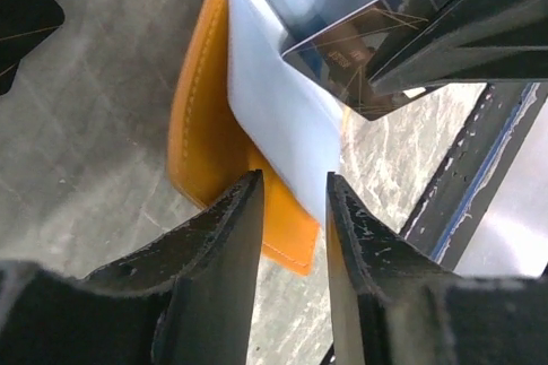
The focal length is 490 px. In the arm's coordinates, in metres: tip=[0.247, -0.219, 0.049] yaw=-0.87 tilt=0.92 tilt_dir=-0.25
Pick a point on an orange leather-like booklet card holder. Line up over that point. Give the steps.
Orange leather-like booklet card holder: pixel (210, 136)
Going straight down, the gripper lands at: (273, 172)
Gap right in the image ≈ -0.018 m
Gap up in the image ≈ 0.017 m
Image right, in the arm's axes = (cos(yaw), sin(yaw)) = (cos(-0.87), sin(-0.87)) = (0.645, -0.764)
Image up, in the arm's axes = (-sin(yaw), cos(yaw)) = (0.764, 0.645)
Move = gap right · image right + gap up · image up = -0.018 · (0.645, -0.764) + 0.017 · (0.764, 0.645) = (0.001, 0.025) m
New position = tip + move = (0.247, -0.219) + (0.001, 0.025) = (0.248, -0.194) m
Distance to move = √(0.001² + 0.025²) = 0.025 m
Already lined up (within 0.02 m)? 0.025 ≥ 0.02, so no
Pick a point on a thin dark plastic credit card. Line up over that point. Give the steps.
Thin dark plastic credit card: pixel (349, 44)
Going straight down, the gripper lands at: (273, 172)
Gap right in the image ≈ 0.044 m
Gap up in the image ≈ 0.032 m
Image right, in the arm's axes = (cos(yaw), sin(yaw)) = (cos(-0.87), sin(-0.87)) = (0.645, -0.764)
Image up, in the arm's axes = (-sin(yaw), cos(yaw)) = (0.764, 0.645)
Move = gap right · image right + gap up · image up = 0.044 · (0.645, -0.764) + 0.032 · (0.764, 0.645) = (0.053, -0.013) m
New position = tip + move = (0.247, -0.219) + (0.053, -0.013) = (0.300, -0.232) m
Distance to move = √(0.053² + (-0.013)²) = 0.055 m
Already lined up (within 0.02 m)? 0.055 ≥ 0.02, so no
